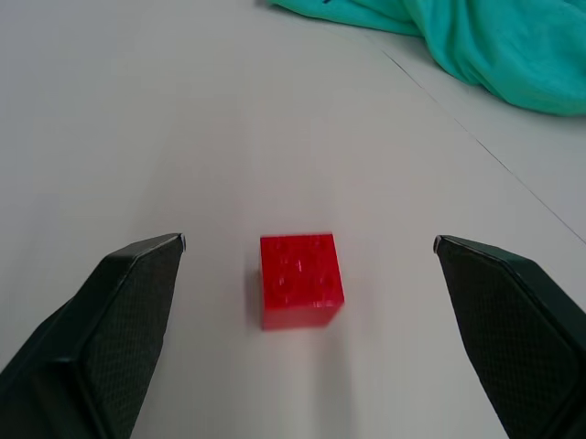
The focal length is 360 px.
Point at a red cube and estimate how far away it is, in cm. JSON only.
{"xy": [299, 278], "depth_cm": 13.4}
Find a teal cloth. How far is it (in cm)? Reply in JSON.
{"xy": [476, 51], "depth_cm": 28.0}
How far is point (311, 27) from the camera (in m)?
0.320
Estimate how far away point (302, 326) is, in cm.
15.0
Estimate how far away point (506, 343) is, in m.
0.069
